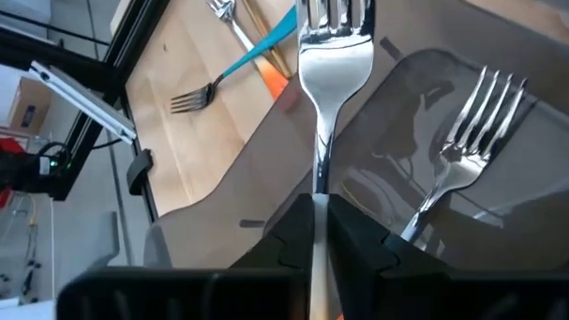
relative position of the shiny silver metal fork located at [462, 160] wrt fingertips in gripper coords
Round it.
right 7 cm / up 0 cm / forward 4 cm
